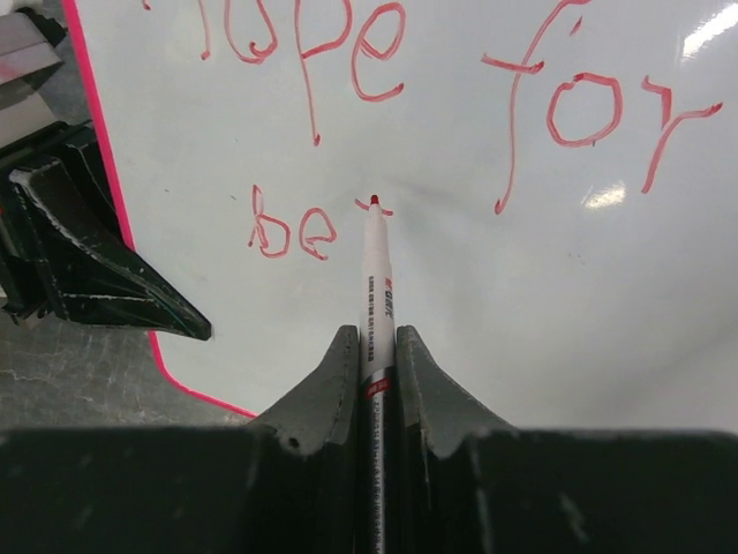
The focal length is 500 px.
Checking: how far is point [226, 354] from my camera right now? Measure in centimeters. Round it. 30 cm
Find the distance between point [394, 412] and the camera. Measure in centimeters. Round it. 11 cm
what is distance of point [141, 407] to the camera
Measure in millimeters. 370 mm
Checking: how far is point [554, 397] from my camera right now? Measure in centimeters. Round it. 24 cm
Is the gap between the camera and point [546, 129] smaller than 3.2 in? No
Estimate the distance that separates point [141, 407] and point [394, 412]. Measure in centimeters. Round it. 32 cm
